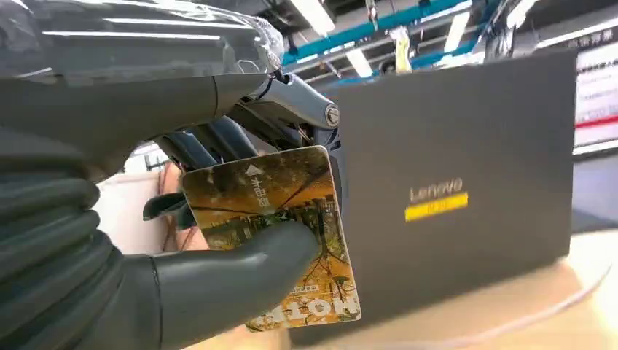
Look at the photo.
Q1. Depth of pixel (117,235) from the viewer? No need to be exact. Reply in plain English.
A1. Pixel (117,235) is at a depth of 56 cm.

